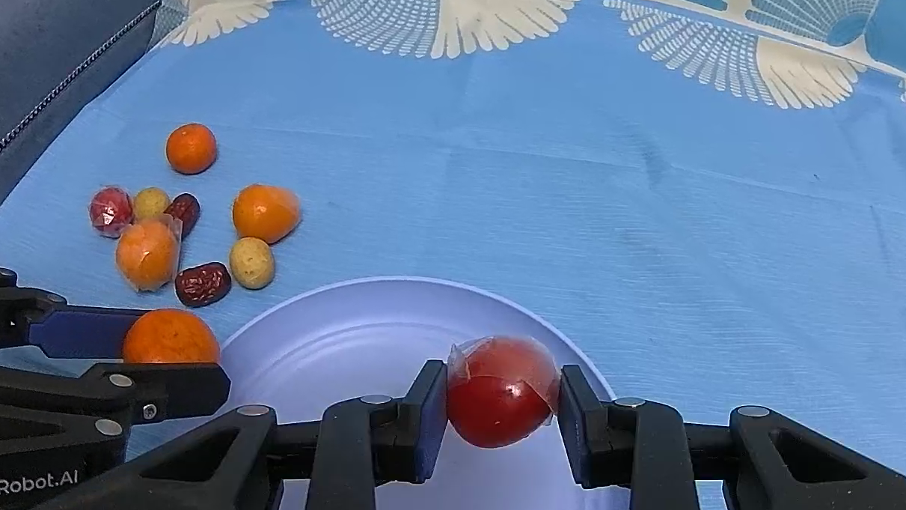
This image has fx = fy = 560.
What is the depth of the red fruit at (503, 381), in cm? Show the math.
True size ≈ 2.7 cm
Opposite edges: (503, 337), (503, 445)
Size in the image = 445 - 337 = 108 px
Depth = focal length * true size / size in the image = 560 * 2.7 / 108 = 14.0 cm
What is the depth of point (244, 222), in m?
0.29
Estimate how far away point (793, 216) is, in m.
0.34
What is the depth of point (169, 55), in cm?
44.9
